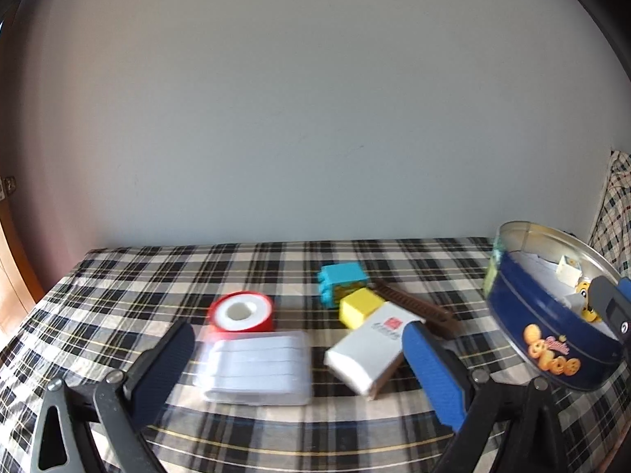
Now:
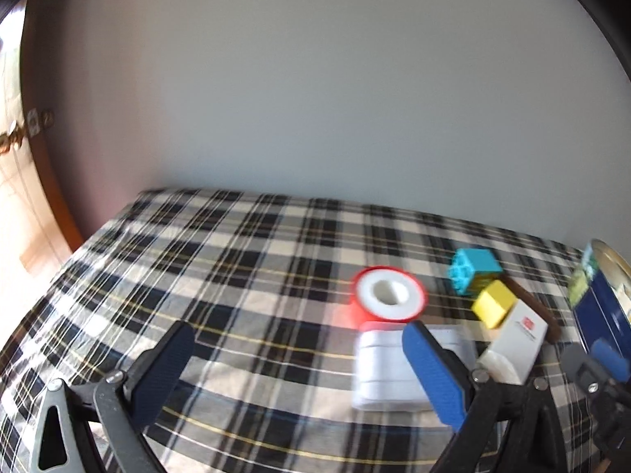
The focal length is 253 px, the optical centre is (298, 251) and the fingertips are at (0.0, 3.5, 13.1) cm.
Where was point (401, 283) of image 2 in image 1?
[253, 302]
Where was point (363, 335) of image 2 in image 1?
[212, 345]
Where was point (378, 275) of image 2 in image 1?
[235, 299]
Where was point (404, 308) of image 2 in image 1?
[250, 321]
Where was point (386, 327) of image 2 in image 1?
[231, 337]
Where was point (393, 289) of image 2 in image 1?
[245, 308]
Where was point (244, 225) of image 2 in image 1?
[157, 273]
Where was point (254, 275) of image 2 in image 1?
[156, 310]
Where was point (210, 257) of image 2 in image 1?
[130, 299]
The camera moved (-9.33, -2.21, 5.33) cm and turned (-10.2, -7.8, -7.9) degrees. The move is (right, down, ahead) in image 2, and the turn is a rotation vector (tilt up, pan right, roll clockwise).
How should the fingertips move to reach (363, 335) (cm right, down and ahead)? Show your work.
In image 1: (212, 345)
Lens distortion: too large to triangulate
Depth by eye ≈ 15.0 cm
Right of the camera ≈ 4.1 cm
Down from the camera ≈ 5.4 cm
Offset = (right, down, depth) - fingertips = (4.1, 5.4, 15.0) - (0.0, 3.5, 13.1) = (4.1, 1.9, 1.9) cm
Would closing now pinch that exact spot? no
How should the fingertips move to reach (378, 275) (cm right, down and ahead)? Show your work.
In image 1: (235, 299)
Lens distortion: small
With the camera's turn undone = (235, 299) rotated by (10.2, 7.8, 7.9) degrees = (269, 246)
Shift in x = 269 - 378 = -109 px
Pixels from centre = 269 - 298 = -29 px
Depth = (focal length · move right - pixels from centre · move ahead) / shift = (253 · (-9.33) - (-29) · 5.33) / (-109) = (-2360.49 - (-154.57)) / (-109) = -2205.92 / (-109) = 20.2 cm
Right of the camera ≈ 6.6 cm
Down from the camera ≈ 2.0 cm
Offset = (right, down, depth) - fingertips = (6.6, 2.0, 20.2) - (0.0, 3.5, 13.1) = (6.6, -1.5, 7.1) cm
Would closing now pinch that exact spot? no
